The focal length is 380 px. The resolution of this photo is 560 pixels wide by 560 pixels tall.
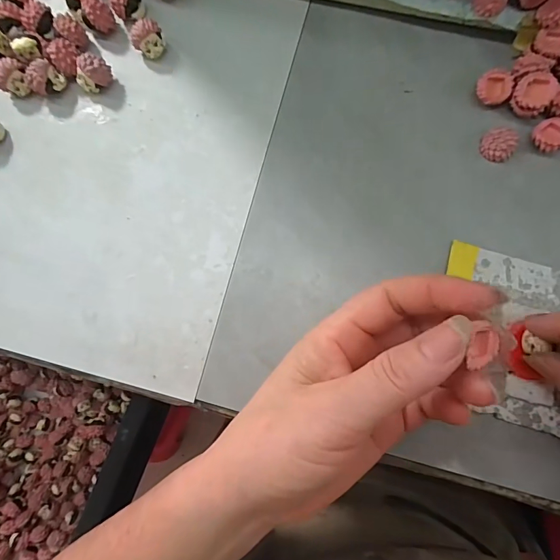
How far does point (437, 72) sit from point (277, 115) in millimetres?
105

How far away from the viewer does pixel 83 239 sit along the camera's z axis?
0.760 ft

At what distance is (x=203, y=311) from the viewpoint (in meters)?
0.22

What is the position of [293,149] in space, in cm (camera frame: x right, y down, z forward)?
(0.8, -8.1, 23.6)

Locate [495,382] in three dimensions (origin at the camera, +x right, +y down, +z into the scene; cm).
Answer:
(11.7, 5.5, 20.4)

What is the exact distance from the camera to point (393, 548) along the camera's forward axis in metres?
0.23

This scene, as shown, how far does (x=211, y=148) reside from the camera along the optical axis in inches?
9.40

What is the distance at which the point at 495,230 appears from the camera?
0.736 feet

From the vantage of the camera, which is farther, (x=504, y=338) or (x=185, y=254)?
(x=185, y=254)

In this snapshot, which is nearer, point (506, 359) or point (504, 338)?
point (504, 338)

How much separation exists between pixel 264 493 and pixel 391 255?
0.463ft

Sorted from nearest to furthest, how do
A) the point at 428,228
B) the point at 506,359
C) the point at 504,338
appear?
the point at 504,338
the point at 506,359
the point at 428,228

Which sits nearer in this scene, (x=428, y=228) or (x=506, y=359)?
(x=506, y=359)

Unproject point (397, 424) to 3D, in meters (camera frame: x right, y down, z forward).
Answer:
(0.058, 0.072, 0.187)

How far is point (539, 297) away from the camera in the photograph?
0.21m

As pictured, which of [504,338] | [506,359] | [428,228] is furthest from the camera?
[428,228]

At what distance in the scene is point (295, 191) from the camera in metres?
0.23

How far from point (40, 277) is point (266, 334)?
14.2 centimetres

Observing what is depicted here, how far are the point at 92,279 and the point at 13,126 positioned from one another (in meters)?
0.12

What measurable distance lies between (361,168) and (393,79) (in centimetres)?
6.6

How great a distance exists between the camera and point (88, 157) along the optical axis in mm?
241

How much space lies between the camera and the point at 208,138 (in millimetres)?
240

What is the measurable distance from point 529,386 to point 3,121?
1.164 ft
